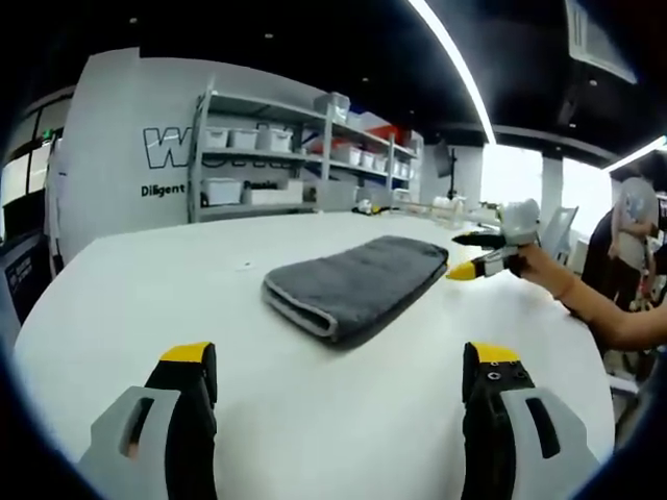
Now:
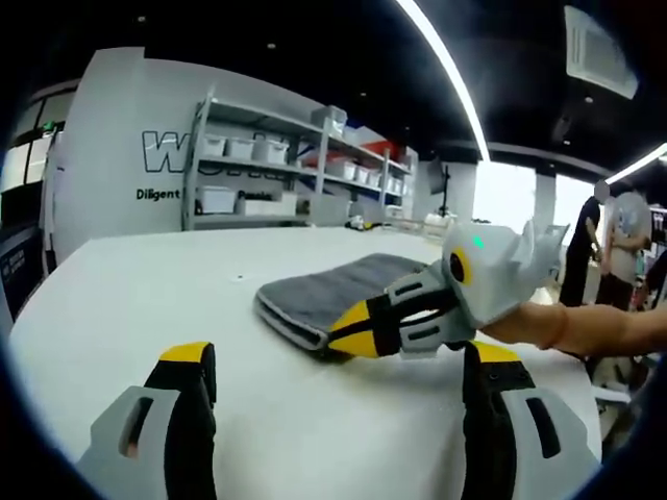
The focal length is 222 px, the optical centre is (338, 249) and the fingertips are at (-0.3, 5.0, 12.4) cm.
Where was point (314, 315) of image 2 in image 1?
[323, 298]
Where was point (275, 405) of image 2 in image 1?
[282, 393]
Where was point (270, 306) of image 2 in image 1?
[278, 292]
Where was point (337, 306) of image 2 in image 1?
[347, 289]
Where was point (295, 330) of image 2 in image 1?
[304, 315]
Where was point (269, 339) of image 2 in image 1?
[277, 325]
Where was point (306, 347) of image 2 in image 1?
[317, 333]
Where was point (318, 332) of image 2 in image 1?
[328, 317]
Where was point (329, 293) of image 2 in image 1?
[339, 276]
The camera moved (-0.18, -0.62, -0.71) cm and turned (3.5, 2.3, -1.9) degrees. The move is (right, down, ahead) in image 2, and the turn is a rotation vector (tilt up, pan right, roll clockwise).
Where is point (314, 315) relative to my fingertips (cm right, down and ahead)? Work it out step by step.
In image 1: (323, 298)
Lens distortion: small
Corrected for the turn = (323, 298) rotated by (-3.5, -2.3, 1.9) degrees = (312, 312)
Parallax in y = 312 - 315 = -3 px, too small to triangulate
Depth by eye ~ 23.2 cm
Right of the camera ~ -2.6 cm
Down from the camera ~ 7.1 cm
From the fingertips = (right, down, depth) - fingertips = (-2.6, 7.1, 23.2) - (-0.3, 5.0, 12.4) = (-2.3, 2.1, 10.8) cm
Between the fingers? no
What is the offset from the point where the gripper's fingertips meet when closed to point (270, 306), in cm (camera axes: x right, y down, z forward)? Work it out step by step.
In image 1: (278, 292)
Lens distortion: small
Corrected for the turn = (278, 292) rotated by (-3.5, -2.3, 1.9) degrees = (266, 305)
Parallax in x = 266 - 270 = -4 px, too small to triangulate
Depth by eye ~ 25.0 cm
Right of the camera ~ -8.1 cm
Down from the camera ~ 6.8 cm
From the fingertips = (right, down, depth) - fingertips = (-8.1, 6.8, 25.0) - (-0.3, 5.0, 12.4) = (-7.8, 1.8, 12.6) cm
Between the fingers? no
